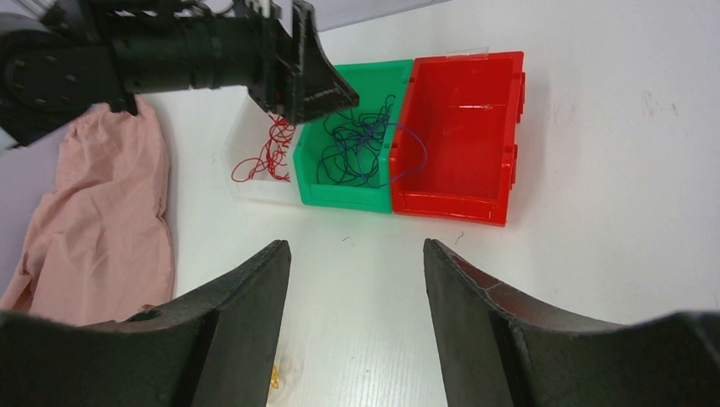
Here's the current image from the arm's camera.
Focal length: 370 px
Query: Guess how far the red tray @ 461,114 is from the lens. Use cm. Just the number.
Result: 47
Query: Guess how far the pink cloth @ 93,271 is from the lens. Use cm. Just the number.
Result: 58
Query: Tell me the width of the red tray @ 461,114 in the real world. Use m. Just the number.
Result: 0.12
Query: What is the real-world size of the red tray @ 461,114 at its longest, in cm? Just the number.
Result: 18
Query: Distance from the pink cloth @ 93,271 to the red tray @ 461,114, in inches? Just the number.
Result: 24
